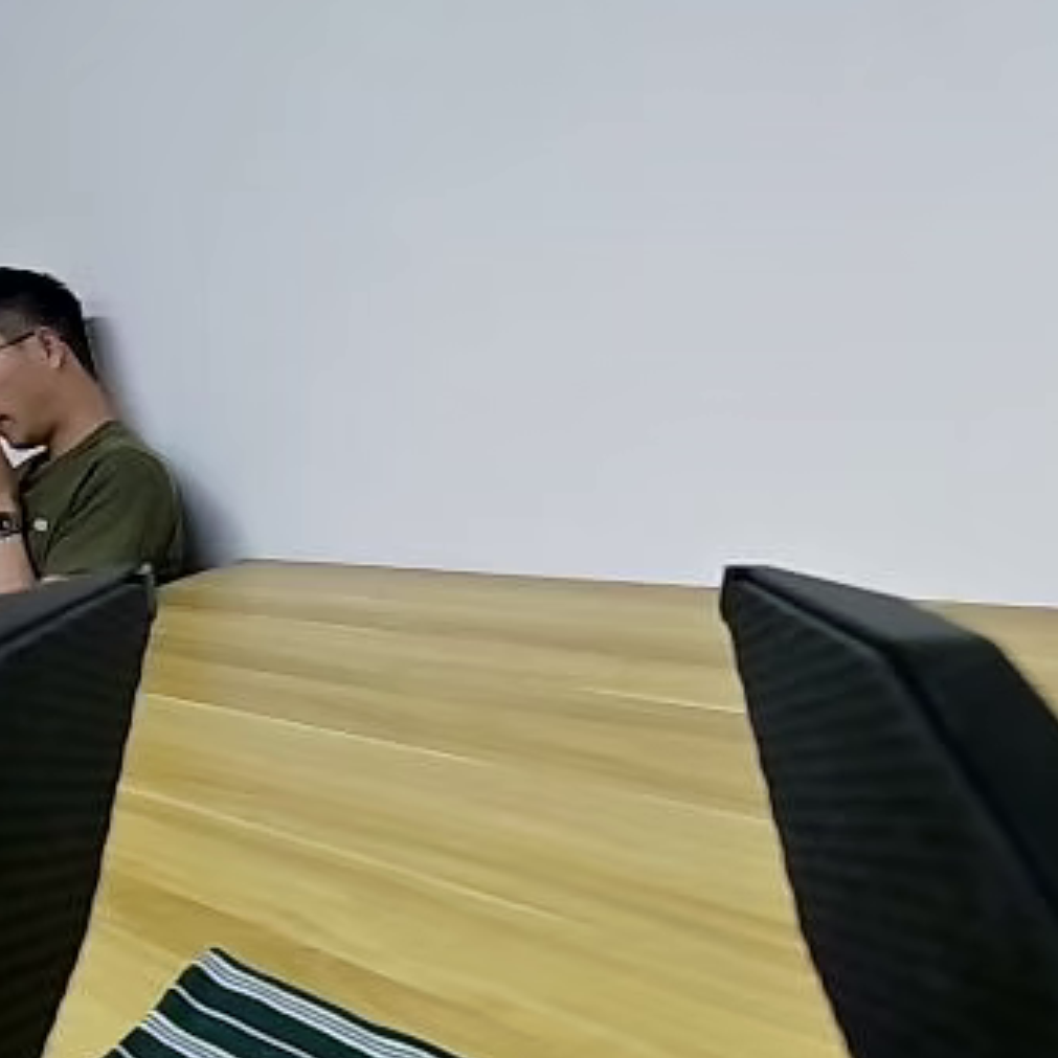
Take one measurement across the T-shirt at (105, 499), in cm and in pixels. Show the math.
Physical size ~ 20.2 cm
Opposite edges: (23, 499), (177, 499)
Apparent size = 177 - 23 = 154 px
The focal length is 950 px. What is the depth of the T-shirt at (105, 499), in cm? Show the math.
Depth = focal length * physical size / apparent size = 950 * 20.2 / 154 = 124.6 cm
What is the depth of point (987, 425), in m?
0.699
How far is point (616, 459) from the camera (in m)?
0.885
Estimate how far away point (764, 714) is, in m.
0.097
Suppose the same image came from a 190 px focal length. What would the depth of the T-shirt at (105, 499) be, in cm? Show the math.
Depth = focal length * physical size / apparent size = 190 * 20.2 / 154 = 24.9 cm
